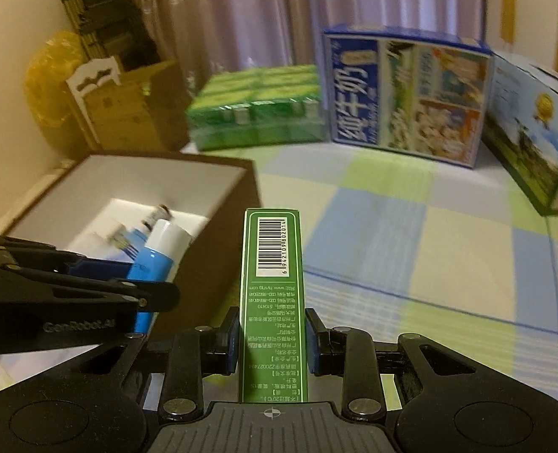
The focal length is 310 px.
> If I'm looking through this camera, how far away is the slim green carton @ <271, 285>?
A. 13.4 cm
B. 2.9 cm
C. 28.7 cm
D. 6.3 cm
A
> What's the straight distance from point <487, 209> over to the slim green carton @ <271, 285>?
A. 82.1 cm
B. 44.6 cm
B
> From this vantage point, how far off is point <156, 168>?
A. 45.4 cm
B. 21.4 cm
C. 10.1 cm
A
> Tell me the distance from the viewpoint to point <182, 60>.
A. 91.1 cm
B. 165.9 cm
B
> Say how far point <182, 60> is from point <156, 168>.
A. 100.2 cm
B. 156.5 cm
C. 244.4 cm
B
